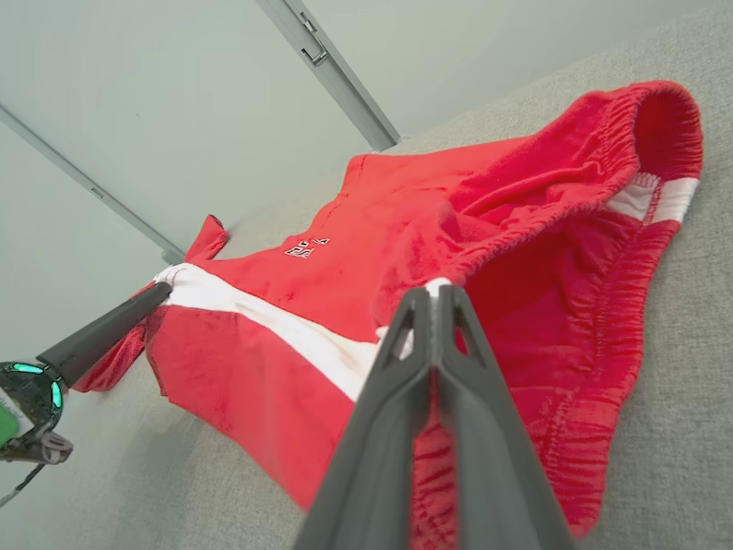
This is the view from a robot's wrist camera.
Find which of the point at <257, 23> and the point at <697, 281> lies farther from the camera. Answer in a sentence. In this photo, of the point at <257, 23> and the point at <697, 281>, the more distant one is the point at <257, 23>.
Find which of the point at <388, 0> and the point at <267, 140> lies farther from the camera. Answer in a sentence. In this photo, of the point at <388, 0> and the point at <267, 140>, the more distant one is the point at <267, 140>.
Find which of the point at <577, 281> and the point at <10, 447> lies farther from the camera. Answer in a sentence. In this photo, of the point at <577, 281> and the point at <10, 447>, the more distant one is the point at <10, 447>.
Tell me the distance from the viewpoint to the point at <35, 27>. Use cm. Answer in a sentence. The point at <35, 27> is at a depth of 95.2 cm.
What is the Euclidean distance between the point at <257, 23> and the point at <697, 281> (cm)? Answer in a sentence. The real-world distance between the point at <257, 23> and the point at <697, 281> is approximately 78.1 cm.
